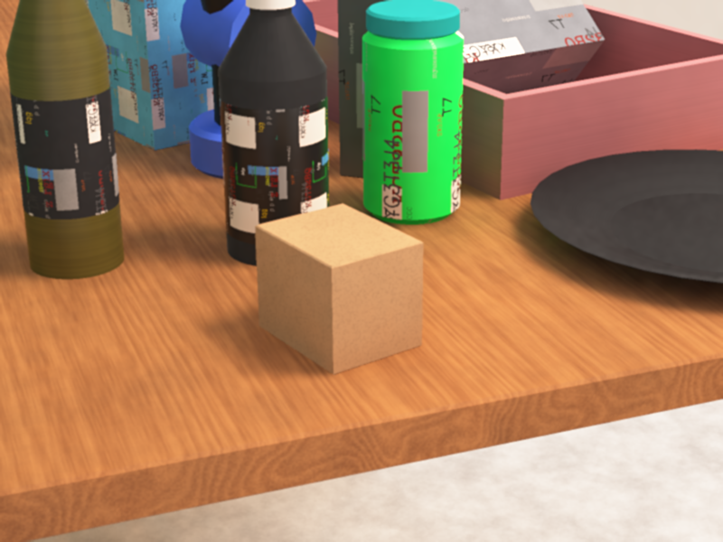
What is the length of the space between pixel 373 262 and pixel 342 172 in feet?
1.042

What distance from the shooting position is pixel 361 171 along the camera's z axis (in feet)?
3.284

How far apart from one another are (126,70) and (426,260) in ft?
1.170

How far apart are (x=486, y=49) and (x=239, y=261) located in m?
0.362

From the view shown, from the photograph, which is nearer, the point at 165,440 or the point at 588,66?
the point at 165,440

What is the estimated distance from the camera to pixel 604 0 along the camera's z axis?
11.238 ft

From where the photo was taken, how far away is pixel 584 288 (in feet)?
2.657

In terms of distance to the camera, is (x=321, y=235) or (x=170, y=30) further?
(x=170, y=30)

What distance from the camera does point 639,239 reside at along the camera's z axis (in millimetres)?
873

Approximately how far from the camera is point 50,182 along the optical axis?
804mm

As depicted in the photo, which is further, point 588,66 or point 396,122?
point 588,66

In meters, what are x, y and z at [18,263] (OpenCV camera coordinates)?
(-0.221, -0.005, 0.853)

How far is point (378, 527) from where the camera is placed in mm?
2123

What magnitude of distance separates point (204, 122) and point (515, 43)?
283mm

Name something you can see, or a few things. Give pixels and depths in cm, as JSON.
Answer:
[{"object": "bottle", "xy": [271, 125], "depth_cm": 80.7}, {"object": "box", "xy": [340, 286], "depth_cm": 68.9}]

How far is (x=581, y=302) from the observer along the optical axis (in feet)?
2.597

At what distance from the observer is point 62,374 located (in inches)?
27.94

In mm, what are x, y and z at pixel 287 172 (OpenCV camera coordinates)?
(-46, -61, 820)
